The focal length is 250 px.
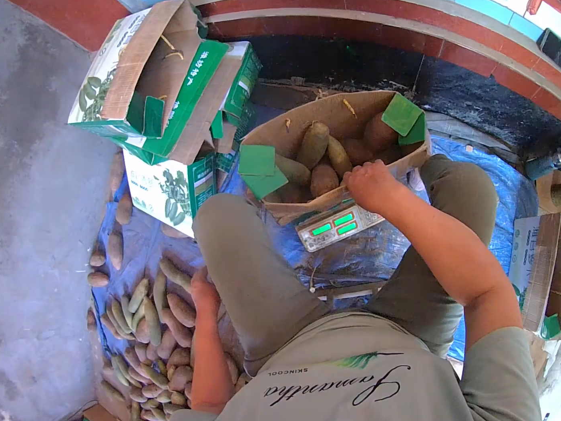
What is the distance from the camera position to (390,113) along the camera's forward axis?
1.424ft

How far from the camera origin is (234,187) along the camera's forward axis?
84.5 centimetres

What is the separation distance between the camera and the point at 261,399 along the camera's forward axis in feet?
0.715

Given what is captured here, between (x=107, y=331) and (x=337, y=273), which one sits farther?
(x=107, y=331)

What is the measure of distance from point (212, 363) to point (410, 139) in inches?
22.87

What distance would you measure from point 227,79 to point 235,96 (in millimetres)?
55

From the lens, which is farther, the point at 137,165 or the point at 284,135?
the point at 137,165

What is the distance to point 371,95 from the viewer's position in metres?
0.444

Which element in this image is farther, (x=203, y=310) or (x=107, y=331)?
(x=107, y=331)

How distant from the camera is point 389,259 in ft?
2.302

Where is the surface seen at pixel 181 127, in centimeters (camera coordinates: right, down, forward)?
(-23.5, -19.9, 53.1)

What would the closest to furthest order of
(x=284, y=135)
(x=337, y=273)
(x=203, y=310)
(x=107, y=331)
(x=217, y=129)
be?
1. (x=203, y=310)
2. (x=284, y=135)
3. (x=217, y=129)
4. (x=337, y=273)
5. (x=107, y=331)

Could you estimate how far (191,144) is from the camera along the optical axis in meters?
0.622

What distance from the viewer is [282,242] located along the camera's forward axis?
78.2 cm

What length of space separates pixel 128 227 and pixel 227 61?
797 millimetres

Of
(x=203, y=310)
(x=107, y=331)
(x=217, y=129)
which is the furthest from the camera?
(x=107, y=331)

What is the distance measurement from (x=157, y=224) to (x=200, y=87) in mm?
606

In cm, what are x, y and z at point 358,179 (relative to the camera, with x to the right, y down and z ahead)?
(12.4, -5.0, 37.9)

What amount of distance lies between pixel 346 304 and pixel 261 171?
502 millimetres

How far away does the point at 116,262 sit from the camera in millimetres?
898

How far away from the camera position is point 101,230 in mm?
967

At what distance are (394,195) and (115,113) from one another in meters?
0.522

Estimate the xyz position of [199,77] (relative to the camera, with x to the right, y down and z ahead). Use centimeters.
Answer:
(-20.1, -33.4, 53.2)
